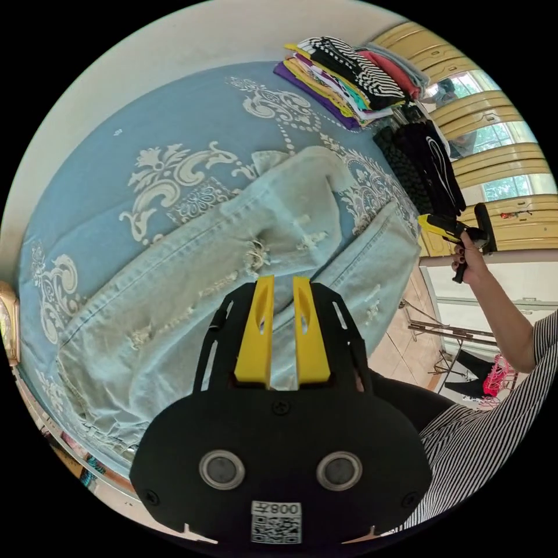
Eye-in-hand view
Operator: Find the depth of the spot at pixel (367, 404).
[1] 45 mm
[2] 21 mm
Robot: 1
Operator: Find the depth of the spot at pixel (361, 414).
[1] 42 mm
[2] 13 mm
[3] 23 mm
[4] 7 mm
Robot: 1
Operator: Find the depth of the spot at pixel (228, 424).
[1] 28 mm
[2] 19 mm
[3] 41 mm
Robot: 3
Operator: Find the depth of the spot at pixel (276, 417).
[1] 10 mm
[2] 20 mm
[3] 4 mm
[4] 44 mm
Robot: 4
